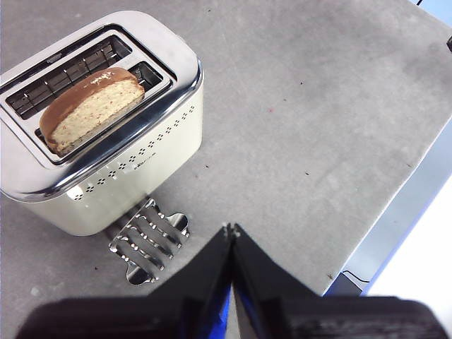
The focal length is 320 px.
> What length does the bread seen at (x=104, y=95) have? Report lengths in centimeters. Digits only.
10.0
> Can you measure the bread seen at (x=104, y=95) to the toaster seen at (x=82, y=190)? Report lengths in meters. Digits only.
0.102
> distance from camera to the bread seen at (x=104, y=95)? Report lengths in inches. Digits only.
11.8
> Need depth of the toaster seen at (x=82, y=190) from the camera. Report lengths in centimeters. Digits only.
33.1
